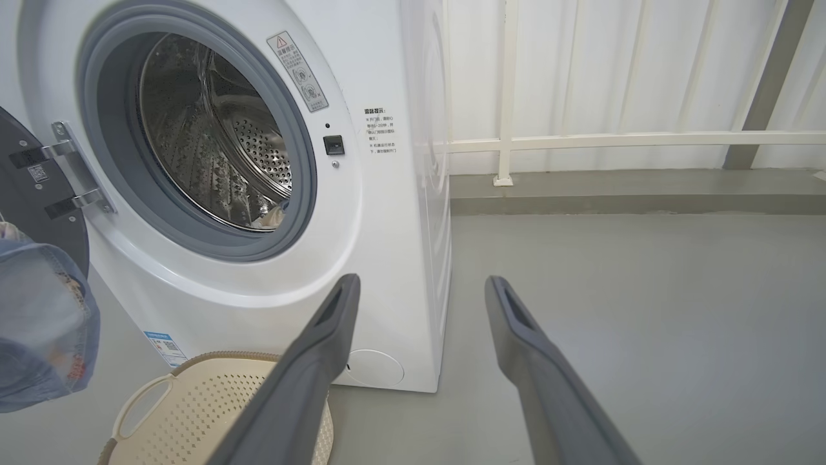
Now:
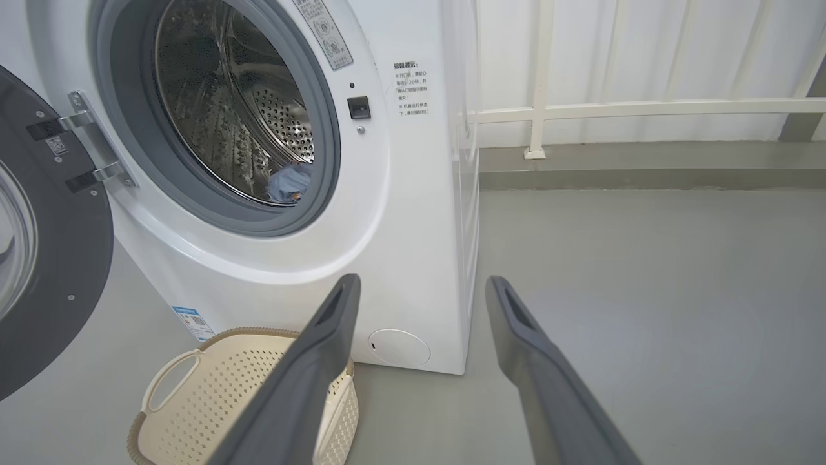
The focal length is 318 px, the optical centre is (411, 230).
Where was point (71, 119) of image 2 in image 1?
[53, 148]
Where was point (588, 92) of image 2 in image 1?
[550, 124]
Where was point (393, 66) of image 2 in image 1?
[364, 111]
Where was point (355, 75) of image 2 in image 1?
[330, 117]
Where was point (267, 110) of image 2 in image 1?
[246, 138]
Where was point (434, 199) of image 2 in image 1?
[403, 226]
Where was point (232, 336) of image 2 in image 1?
[207, 360]
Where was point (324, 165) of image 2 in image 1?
[301, 193]
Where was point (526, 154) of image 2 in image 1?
[495, 181]
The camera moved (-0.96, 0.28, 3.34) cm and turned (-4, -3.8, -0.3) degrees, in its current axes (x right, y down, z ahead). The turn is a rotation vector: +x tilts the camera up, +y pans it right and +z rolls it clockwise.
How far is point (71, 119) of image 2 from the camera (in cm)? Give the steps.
In image 1: (53, 148)
Lens distortion: too large to triangulate
Depth ≈ 38.6 cm
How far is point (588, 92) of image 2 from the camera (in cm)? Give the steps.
In image 1: (550, 124)
Lens distortion: small
Without the rotation = (550, 124) rotated by (4, 3.8, 0.3) degrees = (581, 96)
Shift in x = 581 − 588 = -7 px, too small to triangulate
Depth ≈ 98.5 cm
